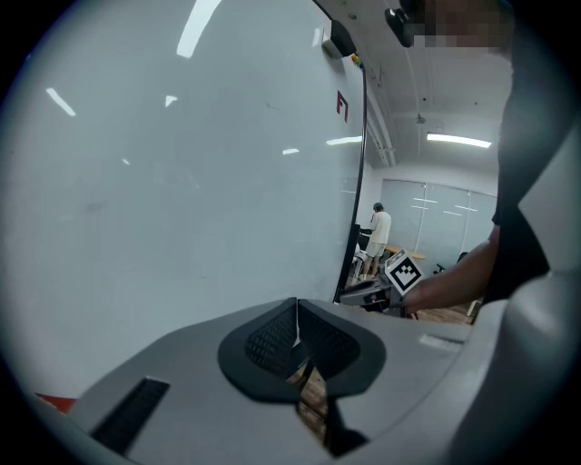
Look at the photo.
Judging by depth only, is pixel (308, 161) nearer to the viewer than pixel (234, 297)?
nope
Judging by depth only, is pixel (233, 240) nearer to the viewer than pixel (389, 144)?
yep
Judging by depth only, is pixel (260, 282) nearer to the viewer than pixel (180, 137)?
nope
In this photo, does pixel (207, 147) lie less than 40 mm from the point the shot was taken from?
nope
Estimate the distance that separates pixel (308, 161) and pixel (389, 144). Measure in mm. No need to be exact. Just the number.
3067
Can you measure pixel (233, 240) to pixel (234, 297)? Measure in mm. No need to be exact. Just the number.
67
